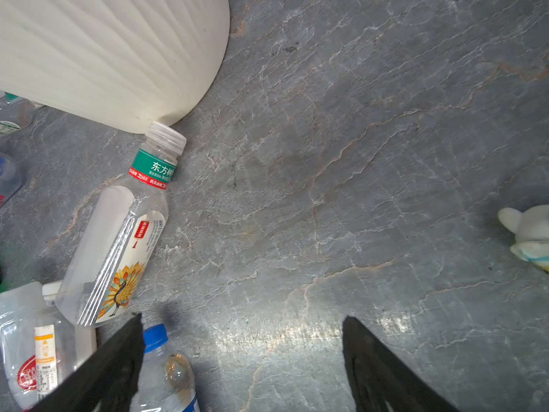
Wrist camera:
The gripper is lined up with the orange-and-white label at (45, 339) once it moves 216 mm left and 158 mm down.
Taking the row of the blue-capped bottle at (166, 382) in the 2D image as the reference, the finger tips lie above it.
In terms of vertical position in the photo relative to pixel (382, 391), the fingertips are further up.
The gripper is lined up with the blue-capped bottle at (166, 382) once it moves 71 mm left and 160 mm down.
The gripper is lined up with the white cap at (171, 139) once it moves 71 mm left and 31 mm up.
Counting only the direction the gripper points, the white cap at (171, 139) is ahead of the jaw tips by 178 mm.
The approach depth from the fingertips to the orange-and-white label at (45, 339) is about 102 mm.
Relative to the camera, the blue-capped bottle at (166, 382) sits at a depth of 221 mm.
